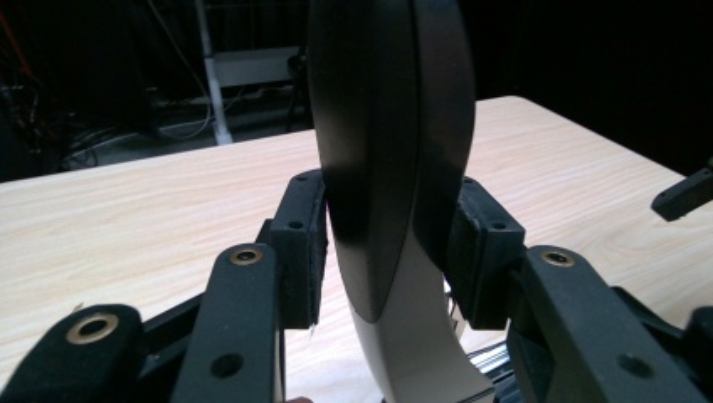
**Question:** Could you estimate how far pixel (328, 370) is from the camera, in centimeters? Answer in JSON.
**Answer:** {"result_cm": 25.5}

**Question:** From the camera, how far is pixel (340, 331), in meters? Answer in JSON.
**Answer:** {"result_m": 0.279}

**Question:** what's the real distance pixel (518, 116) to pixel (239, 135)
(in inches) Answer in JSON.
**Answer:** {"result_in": 57.2}

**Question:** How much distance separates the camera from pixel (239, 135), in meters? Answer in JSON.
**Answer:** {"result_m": 1.778}

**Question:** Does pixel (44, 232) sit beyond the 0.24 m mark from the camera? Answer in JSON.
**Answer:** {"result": true}

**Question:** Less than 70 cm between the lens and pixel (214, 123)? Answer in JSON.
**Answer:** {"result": false}

